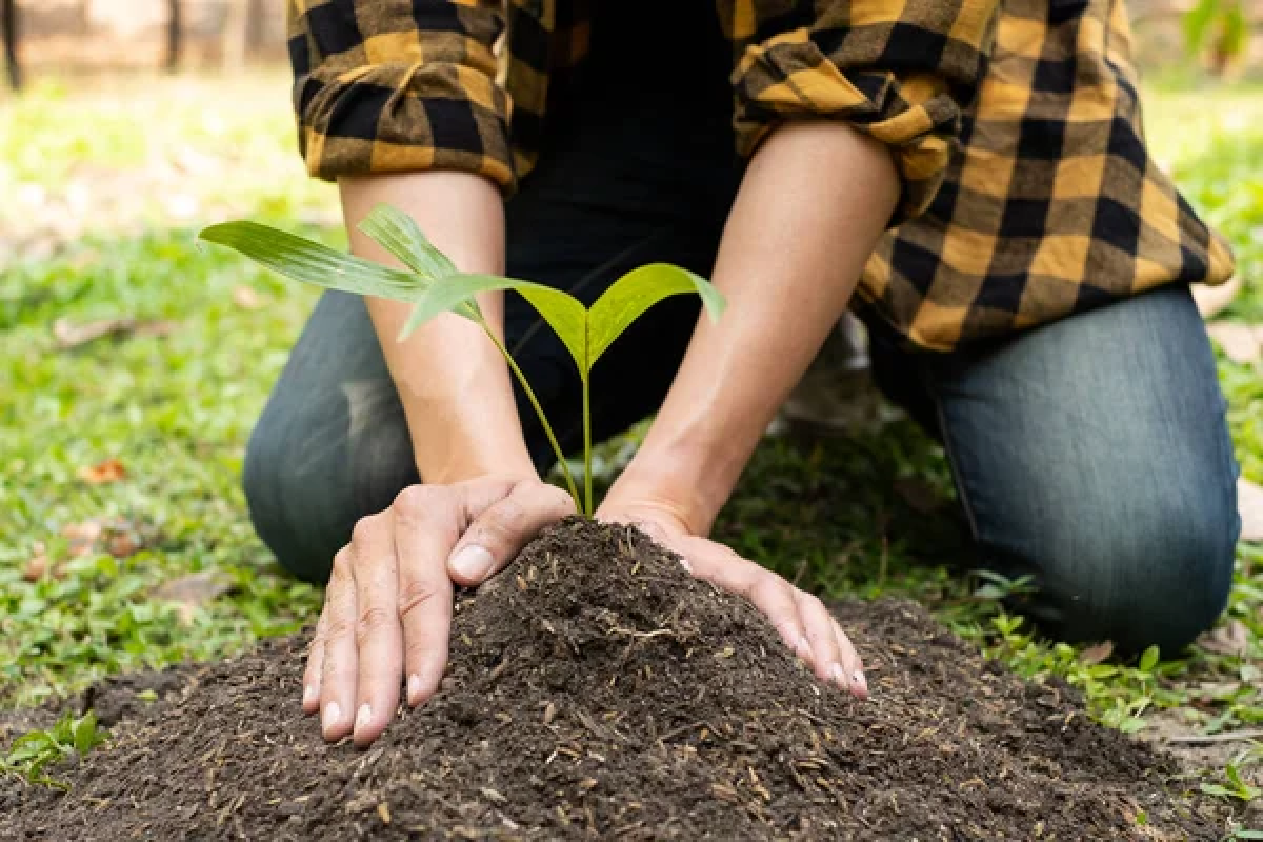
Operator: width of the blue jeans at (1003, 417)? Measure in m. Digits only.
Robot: 0.426
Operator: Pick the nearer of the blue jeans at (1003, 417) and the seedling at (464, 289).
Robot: seedling
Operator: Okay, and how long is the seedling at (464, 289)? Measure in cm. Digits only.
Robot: 24.1
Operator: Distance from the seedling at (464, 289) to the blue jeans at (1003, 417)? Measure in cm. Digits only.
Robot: 66.2
